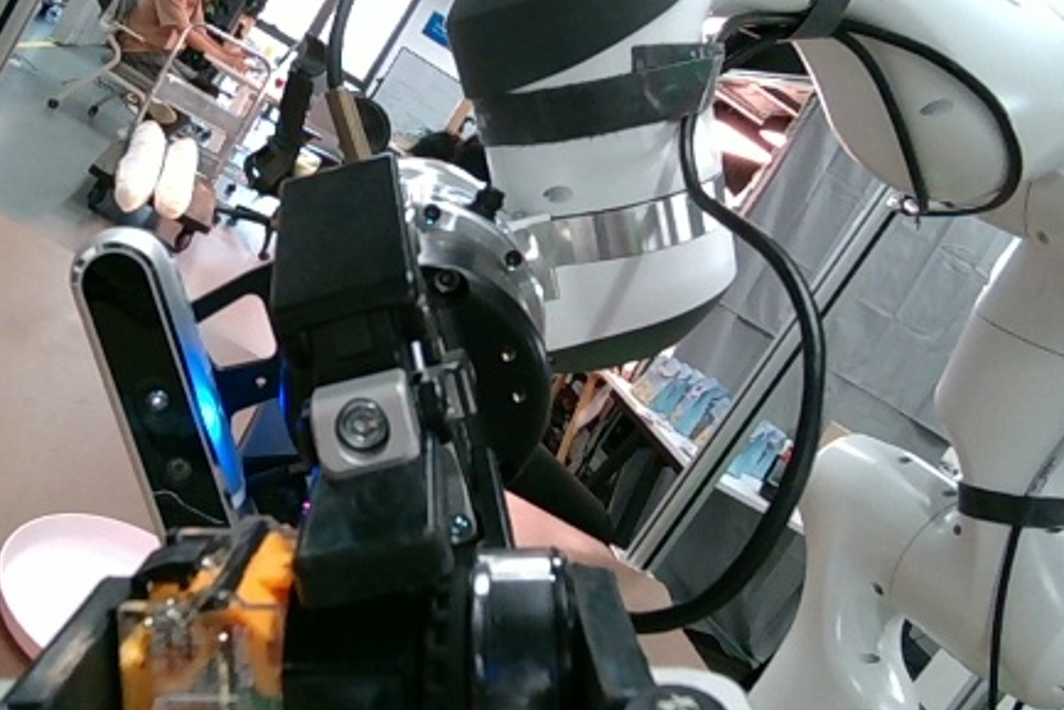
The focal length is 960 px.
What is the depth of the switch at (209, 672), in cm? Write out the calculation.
Real size ≈ 2.3 cm
Opposite edges: (119, 669), (281, 676)
Apparent size = √((281 − 119)² + (676 − 669)²) = 162 px
Depth = focal length × real size ÷ apparent size = 960 × 2.3 ÷ 162 = 13.6 cm
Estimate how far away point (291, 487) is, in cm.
24.3
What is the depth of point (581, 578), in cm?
15.2
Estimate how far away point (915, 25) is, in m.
0.486
